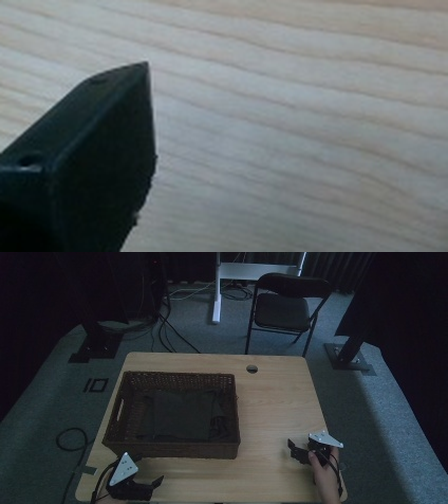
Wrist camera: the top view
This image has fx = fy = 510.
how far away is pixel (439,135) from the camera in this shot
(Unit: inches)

I'd estimate 5 in.

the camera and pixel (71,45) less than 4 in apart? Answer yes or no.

no

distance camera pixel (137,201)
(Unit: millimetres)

I'd say 94 mm.

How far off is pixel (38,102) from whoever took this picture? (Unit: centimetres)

It's about 15 cm away.

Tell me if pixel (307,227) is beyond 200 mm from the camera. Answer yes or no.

no

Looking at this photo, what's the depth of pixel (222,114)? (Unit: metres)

0.14 m.

